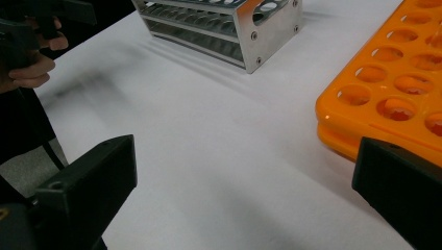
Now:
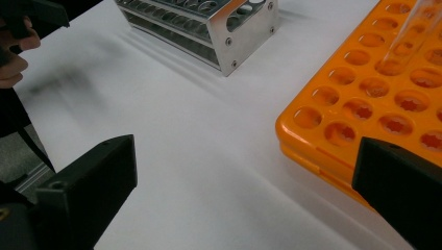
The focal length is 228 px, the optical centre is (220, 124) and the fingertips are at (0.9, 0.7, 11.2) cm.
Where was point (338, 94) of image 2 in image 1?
[386, 70]
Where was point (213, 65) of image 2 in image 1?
[236, 62]
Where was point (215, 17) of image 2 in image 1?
[242, 7]
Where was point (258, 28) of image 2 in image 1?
[282, 25]
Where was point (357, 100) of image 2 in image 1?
[410, 75]
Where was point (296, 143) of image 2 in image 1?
[342, 122]
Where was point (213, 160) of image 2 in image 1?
[240, 155]
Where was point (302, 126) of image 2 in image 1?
[349, 104]
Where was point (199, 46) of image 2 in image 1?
[222, 46]
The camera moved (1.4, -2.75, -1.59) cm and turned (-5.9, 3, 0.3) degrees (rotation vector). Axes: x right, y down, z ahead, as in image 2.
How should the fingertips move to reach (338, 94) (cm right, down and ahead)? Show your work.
Match in image 1: (386, 70)
Lens distortion: small
Corrected for the turn = (386, 70) rotated by (5.9, -3, -0.3) degrees = (373, 46)
Shift in y = 46 − 94 = -48 px
Pixels from centre = 46 − 124 = -78 px
Depth = (focal length × move down − pixels from centre × move ahead) ÷ shift = (228 × (-2.75) − (-78) × (-1.59)) ÷ (-48) = (-627 − 124.02) ÷ (-48) = -751.02 ÷ (-48) = 15.6 cm
Right of the camera = (x − centre x) × depth ÷ focal length = (338 − 220) × 15.6 ÷ 228 = 8.1 cm
Down from the camera = (y − centre y) × depth ÷ focal length = (94 − 124) × 15.6 ÷ 228 = -2.1 cm
From the fingertips = (right, down, depth) − fingertips = (8.1, -2.1, 15.6) − (0.9, 0.7, 11.2) = (7.2, -2.8, 4.4) cm
Between the fingers? no
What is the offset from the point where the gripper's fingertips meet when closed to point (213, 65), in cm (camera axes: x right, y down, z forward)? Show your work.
Match in image 1: (236, 62)
Lens distortion: small
Corrected for the turn = (236, 62) rotated by (5.9, -3, -0.3) degrees = (224, 36)
Shift in y = 36 − 65 = -29 px
Pixels from centre = 36 − 124 = -88 px
Depth = (focal length × move down − pixels from centre × move ahead) ÷ shift = (228 × (-2.75) − (-88) × (-1.59)) ÷ (-29) = (-627 − 139.92) ÷ (-29) = -766.92 ÷ (-29) = 26.4 cm
Right of the camera ≈ -0.9 cm
Down from the camera ≈ -7.0 cm
From the fingertips = (right, down, depth) − fingertips = (-0.9, -7.0, 26.4) − (0.9, 0.7, 11.2) = (-1.8, -7.7, 15.2) cm
Between the fingers? no
